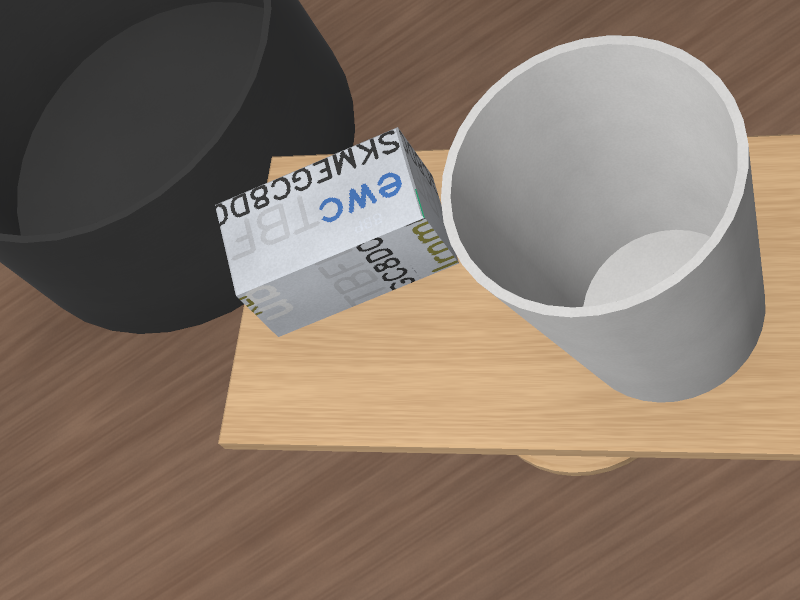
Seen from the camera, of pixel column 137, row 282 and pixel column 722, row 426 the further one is pixel column 137, row 282.
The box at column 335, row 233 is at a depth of 647 mm.
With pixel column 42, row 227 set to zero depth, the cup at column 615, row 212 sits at -212 mm.
